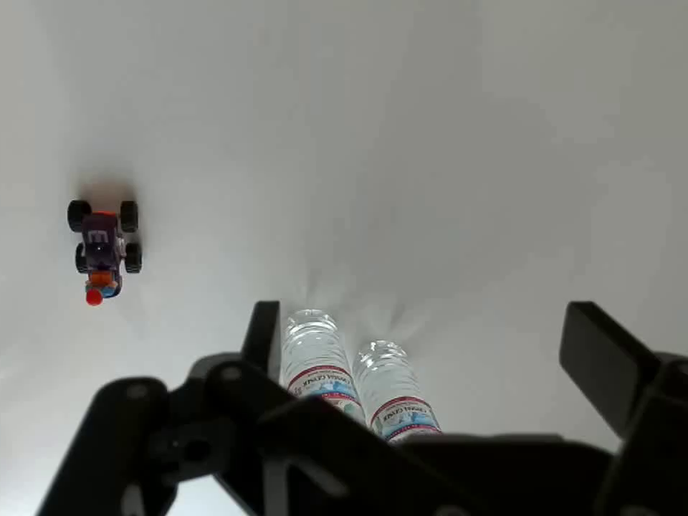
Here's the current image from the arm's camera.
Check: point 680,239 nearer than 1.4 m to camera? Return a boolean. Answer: true
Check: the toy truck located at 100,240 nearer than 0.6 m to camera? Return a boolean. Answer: true
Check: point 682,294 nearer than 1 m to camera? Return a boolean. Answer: true
